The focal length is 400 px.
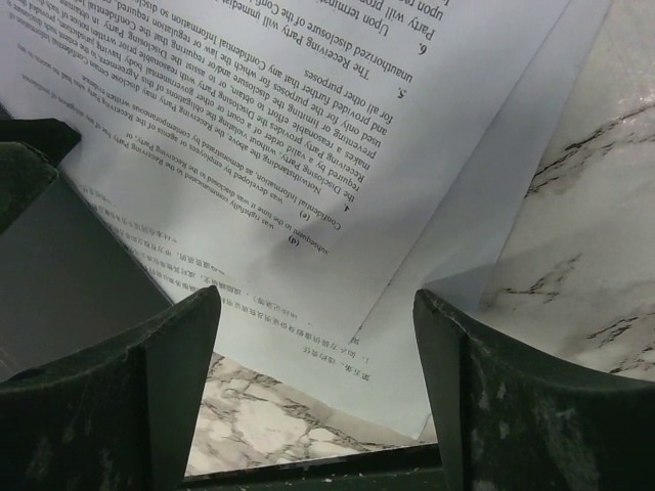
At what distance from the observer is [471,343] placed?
9.3cm

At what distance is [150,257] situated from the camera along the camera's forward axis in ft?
0.65

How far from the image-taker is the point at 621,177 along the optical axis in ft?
0.35

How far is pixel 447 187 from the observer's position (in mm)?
126

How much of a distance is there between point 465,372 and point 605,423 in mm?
47

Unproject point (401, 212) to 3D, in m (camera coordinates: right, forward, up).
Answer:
(0.024, 0.136, 0.012)

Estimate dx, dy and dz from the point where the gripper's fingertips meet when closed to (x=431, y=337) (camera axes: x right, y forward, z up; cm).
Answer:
(3.7, -2.4, -0.8)

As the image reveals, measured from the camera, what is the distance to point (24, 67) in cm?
17.3

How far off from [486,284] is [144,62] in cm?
14.7

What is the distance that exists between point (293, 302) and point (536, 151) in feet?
0.36

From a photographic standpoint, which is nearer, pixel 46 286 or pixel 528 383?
pixel 528 383

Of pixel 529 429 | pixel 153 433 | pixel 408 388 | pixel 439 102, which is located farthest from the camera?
pixel 408 388

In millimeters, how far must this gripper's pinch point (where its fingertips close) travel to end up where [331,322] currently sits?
28

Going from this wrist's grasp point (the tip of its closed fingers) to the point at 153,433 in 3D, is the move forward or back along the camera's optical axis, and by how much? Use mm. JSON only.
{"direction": "back", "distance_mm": 54}

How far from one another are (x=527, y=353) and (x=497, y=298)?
53 millimetres

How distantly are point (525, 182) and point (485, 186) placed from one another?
0.01 metres

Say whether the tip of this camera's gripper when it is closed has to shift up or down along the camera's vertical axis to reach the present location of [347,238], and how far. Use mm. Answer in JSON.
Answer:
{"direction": "up", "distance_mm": 23}

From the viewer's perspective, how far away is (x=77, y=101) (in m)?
0.17

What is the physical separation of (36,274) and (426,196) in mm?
251

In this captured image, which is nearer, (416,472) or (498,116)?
(498,116)

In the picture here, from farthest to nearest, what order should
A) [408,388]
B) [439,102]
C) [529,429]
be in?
[408,388] > [439,102] > [529,429]

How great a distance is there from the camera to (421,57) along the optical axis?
0.365 feet

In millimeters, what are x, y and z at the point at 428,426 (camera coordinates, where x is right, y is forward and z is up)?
(44, 181, -81)

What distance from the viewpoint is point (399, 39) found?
4.38 inches

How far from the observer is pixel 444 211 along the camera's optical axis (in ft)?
0.43

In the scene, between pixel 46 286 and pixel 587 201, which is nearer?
pixel 587 201

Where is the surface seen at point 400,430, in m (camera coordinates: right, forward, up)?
(0.033, 0.189, -0.086)
